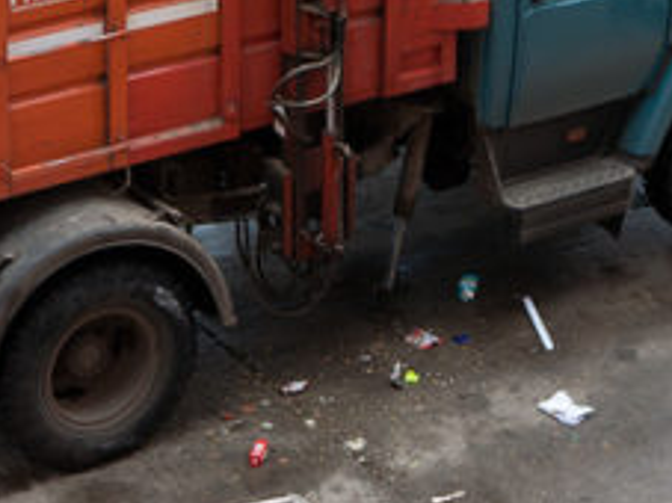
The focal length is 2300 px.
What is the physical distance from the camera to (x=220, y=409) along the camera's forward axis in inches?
391

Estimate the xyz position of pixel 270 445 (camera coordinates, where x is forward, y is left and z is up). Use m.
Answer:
(9.67, 0.27, -0.81)

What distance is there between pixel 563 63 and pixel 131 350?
2.34m

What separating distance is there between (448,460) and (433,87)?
5.53 ft

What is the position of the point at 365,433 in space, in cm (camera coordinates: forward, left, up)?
(977, -12, -77)

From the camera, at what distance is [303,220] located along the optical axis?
988 cm

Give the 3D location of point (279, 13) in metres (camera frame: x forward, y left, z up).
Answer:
(9.44, 0.23, 0.98)

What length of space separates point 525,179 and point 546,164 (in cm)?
15

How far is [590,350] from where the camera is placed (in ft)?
34.3

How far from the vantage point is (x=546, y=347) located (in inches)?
412

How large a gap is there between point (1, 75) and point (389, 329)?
102 inches

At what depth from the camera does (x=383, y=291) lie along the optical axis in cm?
1069

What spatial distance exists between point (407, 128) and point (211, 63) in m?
1.23

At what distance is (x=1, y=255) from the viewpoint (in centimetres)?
894

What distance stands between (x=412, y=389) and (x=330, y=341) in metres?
0.55

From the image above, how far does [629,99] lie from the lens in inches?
421

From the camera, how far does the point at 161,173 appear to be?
9618 millimetres

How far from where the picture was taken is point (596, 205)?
10.5 metres
